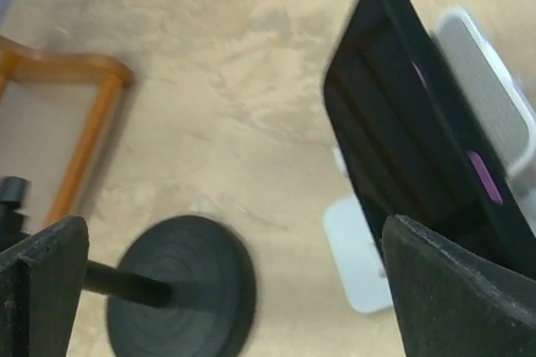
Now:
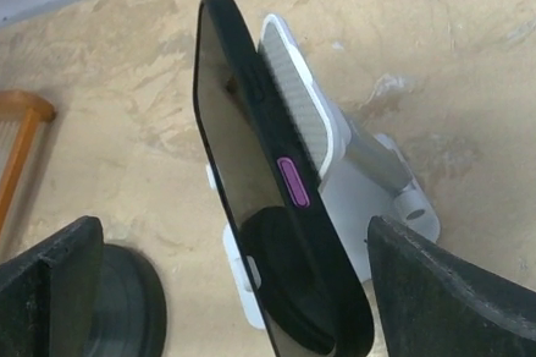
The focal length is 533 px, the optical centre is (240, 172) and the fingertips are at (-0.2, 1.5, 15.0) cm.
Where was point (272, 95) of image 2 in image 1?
[454, 89]
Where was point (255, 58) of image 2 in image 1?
[432, 50]
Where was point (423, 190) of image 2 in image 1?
out of view
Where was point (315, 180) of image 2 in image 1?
[503, 176]
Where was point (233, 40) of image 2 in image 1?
[410, 31]
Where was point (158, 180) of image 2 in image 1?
[248, 157]
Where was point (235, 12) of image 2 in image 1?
[406, 3]
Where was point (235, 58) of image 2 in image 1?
[413, 48]
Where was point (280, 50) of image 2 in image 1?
[466, 45]
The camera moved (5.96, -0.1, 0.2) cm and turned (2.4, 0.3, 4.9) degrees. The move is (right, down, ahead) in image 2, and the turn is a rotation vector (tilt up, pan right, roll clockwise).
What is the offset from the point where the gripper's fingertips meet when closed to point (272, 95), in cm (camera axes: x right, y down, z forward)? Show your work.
In image 1: (454, 89)
Lens distortion: small
With the camera's turn undone = (454, 89) rotated by (-2.4, -0.3, -4.9) degrees = (443, 94)
Parallax in x = 443 - 272 = 171 px
Pixels from centre = 443 - 240 = 203 px
Depth = (focal length · move right - pixels from centre · move ahead) / parallax = (533 · 5.96 - 203 · 0.2) / 171 = (3176.68 - 40.6) / 171 = 3136.08 / 171 = 18.3 cm
Right of the camera = (x - centre x) · depth / focal length = (272 - 240) · 18.3 / 533 = 1.1 cm
Down from the camera = (y - centre y) · depth / focal length = (95 - 172) · 18.3 / 533 = -2.6 cm
Offset = (right, down, depth) - fingertips = (1.1, -2.6, 18.3) - (-0.2, 1.5, 15.0) = (1.3, -4.1, 3.3) cm
Would the fingertips close on that exact spot? no
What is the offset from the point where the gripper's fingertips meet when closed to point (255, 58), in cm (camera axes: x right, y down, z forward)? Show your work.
In image 1: (432, 50)
Lens distortion: small
With the camera's turn undone = (432, 50) rotated by (-2.4, -0.3, -4.9) degrees = (417, 58)
Parallax in x = 417 - 255 = 162 px
Pixels from centre = 417 - 240 = 177 px
Depth = (focal length · move right - pixels from centre · move ahead) / parallax = (533 · 5.96 - 177 · 0.2) / 162 = (3176.68 - 35.4) / 162 = 3141.28 / 162 = 19.4 cm
Right of the camera = (x - centre x) · depth / focal length = (255 - 240) · 19.4 / 533 = 0.5 cm
Down from the camera = (y - centre y) · depth / focal length = (58 - 172) · 19.4 / 533 = -4.1 cm
Offset = (right, down, depth) - fingertips = (0.5, -4.1, 19.4) - (-0.2, 1.5, 15.0) = (0.7, -5.6, 4.4) cm
Would the fingertips close on that exact spot? no
